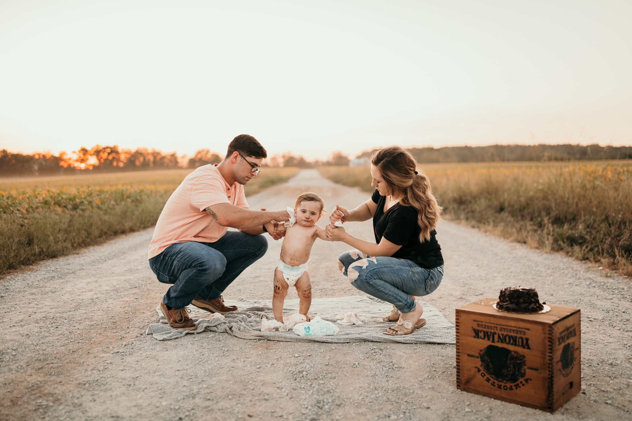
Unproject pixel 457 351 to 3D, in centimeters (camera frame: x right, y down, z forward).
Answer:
(90, 90, 253)

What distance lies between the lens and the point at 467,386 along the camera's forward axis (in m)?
2.49

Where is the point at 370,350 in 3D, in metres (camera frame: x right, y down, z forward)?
(0.43, 1.11, 3.16)

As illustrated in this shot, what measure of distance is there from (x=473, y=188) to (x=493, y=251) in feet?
19.1

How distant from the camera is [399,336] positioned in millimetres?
3383

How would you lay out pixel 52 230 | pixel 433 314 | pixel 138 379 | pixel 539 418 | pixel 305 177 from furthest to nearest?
pixel 305 177 → pixel 52 230 → pixel 433 314 → pixel 138 379 → pixel 539 418

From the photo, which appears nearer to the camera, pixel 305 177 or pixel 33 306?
pixel 33 306

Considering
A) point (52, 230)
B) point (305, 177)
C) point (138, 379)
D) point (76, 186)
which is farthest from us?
point (305, 177)

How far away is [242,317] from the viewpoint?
3846 millimetres

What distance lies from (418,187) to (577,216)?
583cm

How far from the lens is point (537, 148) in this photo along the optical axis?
9.67 m

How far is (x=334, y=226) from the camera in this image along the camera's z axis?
3.62 meters

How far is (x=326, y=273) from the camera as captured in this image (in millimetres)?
5746

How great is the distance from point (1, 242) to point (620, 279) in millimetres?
8569

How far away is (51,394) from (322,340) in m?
1.90

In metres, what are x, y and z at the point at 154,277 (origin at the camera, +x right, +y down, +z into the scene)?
(-2.22, 0.92, 5.46)

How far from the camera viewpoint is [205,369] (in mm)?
2809

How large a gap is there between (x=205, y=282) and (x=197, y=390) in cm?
120

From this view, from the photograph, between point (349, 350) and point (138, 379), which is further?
point (349, 350)

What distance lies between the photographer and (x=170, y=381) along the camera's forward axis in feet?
8.64

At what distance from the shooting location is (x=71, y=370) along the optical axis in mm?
2779

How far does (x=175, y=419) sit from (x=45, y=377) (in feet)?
3.82

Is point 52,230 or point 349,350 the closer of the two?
point 349,350
